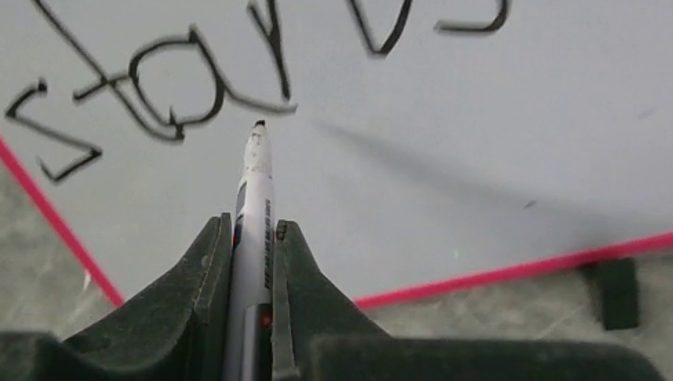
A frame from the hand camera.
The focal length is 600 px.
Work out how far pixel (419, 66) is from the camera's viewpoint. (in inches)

About 7.8 inches.

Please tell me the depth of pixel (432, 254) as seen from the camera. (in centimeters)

It's 24.8 centimeters away.

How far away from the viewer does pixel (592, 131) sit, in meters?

Maybe 0.211 meters.

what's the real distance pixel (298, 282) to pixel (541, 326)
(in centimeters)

Roughly 19.3 centimeters.

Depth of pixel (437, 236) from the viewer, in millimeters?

That's 242 millimeters.

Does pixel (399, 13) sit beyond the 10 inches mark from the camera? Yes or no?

no

